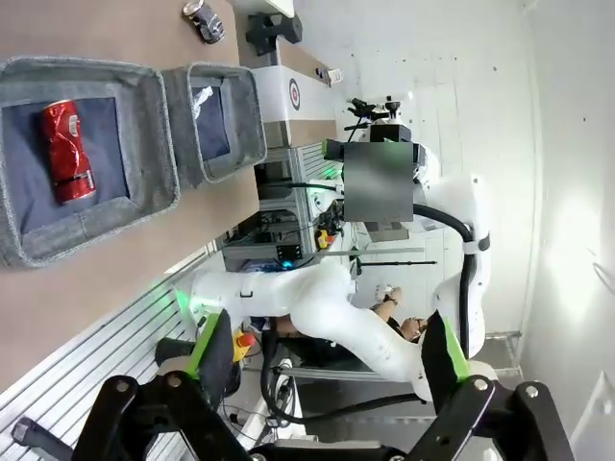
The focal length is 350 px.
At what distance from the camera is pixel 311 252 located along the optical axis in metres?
1.921

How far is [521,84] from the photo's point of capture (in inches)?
102.85

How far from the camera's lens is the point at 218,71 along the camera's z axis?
651 mm

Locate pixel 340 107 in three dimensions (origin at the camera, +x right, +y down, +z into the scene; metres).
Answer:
(0.284, -1.217, 3.177)

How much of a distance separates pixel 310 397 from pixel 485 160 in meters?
2.809

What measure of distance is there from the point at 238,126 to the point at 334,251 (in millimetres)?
1428

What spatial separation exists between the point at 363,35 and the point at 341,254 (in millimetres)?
2130

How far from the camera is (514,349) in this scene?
132.30 inches

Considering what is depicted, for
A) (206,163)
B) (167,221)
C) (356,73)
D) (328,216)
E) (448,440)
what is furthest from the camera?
(356,73)

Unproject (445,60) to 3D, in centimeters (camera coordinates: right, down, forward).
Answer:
(123.5, -160.4, 276.9)

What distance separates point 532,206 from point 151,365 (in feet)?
11.356

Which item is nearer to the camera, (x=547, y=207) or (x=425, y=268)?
(x=547, y=207)

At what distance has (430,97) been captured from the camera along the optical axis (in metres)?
2.931

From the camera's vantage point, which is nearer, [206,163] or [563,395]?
[206,163]

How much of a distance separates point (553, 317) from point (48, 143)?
3451 mm

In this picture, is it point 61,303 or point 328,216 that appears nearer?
point 61,303

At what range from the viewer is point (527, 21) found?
92.09 inches

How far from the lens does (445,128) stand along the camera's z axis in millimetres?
2989

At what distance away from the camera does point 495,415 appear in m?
0.085

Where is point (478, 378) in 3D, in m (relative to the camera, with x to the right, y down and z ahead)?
(0.052, 0.045, 0.094)

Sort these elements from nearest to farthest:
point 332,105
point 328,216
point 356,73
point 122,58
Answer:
point 122,58 → point 328,216 → point 332,105 → point 356,73

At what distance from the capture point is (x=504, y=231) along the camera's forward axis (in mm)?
3142

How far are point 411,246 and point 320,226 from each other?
5.144 feet
